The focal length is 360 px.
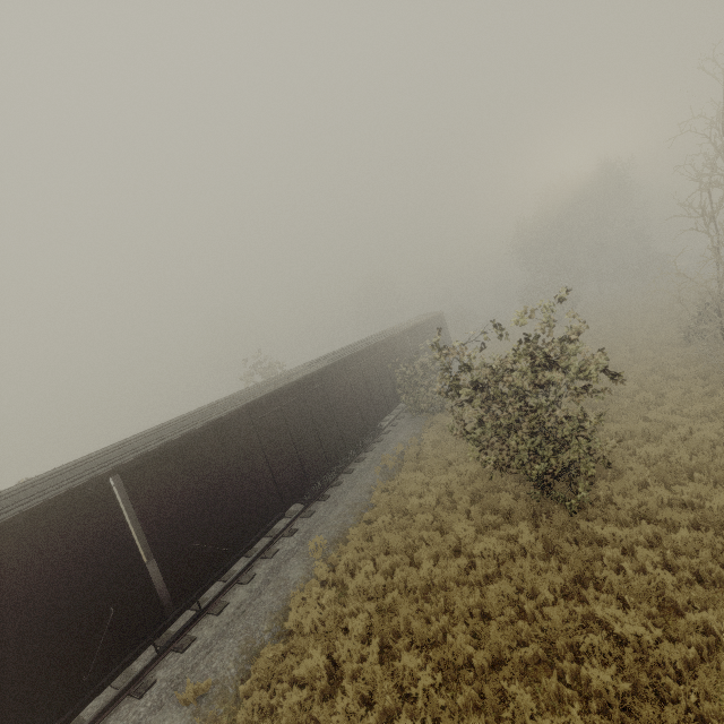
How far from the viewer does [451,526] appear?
10.5 metres

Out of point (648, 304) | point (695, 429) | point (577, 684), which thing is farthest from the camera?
point (648, 304)

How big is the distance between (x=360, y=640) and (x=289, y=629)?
2.10 meters

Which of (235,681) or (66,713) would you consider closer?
(66,713)

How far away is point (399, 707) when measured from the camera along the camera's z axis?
643 centimetres

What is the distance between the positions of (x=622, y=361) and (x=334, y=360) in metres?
15.0

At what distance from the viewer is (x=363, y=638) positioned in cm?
800

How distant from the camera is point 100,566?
7113 mm

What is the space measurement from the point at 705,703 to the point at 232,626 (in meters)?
9.21

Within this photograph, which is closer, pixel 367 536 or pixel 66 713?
pixel 66 713

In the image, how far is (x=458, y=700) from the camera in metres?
6.06

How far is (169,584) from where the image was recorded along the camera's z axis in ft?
26.5

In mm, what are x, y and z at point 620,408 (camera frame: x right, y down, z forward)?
(10226, 1857, 14320)

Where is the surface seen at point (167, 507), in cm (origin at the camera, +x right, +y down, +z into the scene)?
(-452, 339, 843)

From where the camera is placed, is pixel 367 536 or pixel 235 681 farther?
pixel 367 536

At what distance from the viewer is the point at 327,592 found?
9.19 metres

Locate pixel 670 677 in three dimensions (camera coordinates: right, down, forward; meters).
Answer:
(4.70, 4.80, 5.52)

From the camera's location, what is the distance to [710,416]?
11.8 meters

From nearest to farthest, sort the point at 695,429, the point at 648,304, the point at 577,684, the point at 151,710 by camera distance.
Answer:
the point at 577,684, the point at 151,710, the point at 695,429, the point at 648,304

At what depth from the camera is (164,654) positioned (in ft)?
28.1

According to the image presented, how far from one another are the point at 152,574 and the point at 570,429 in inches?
468
